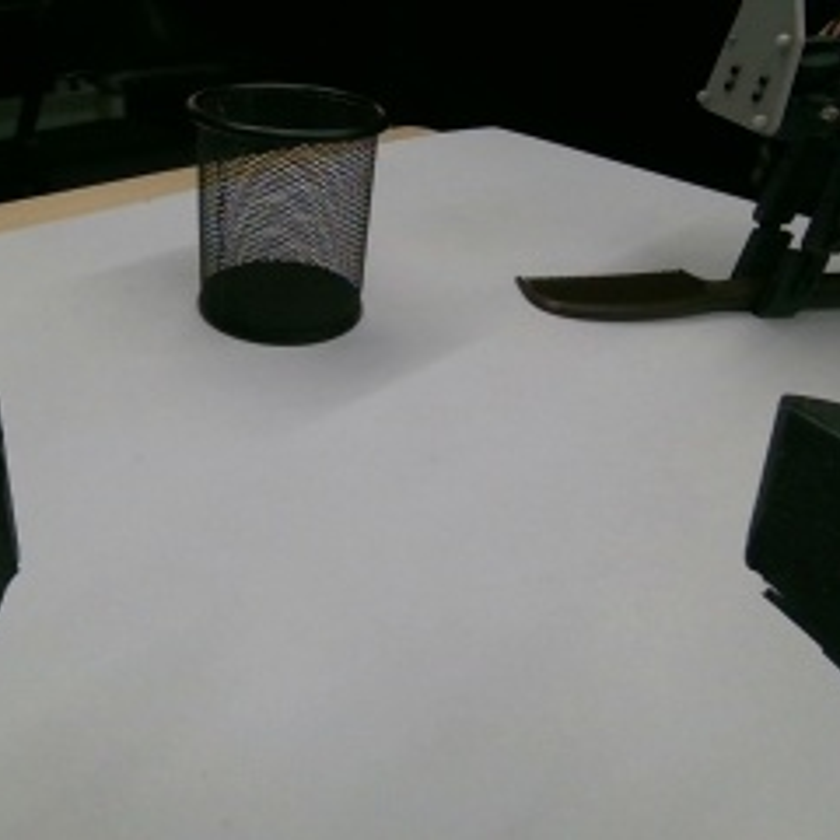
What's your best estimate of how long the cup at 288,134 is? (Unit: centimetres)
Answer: 12.5
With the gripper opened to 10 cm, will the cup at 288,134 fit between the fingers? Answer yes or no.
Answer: yes
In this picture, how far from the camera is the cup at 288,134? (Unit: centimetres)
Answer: 29.8
